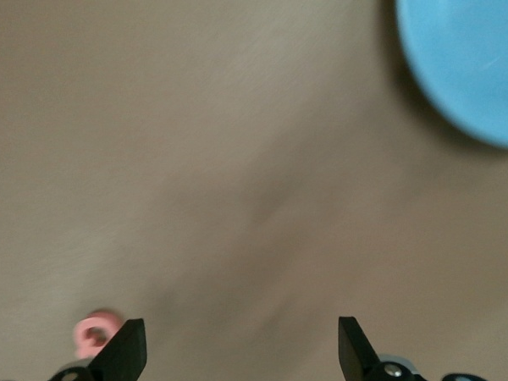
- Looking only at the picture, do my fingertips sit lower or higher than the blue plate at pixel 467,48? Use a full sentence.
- The fingertips are lower in the picture.
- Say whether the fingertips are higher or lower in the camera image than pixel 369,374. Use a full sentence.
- The fingertips are higher in the camera image.
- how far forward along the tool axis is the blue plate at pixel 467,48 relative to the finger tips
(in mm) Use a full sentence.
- Depth-wise, along the approach, the blue plate at pixel 467,48 lies in front of the fingers by 71 mm.
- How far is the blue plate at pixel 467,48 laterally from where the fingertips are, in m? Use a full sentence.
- The lateral shift required before the jaws line up with the blue plate at pixel 467,48 is 0.148 m right.
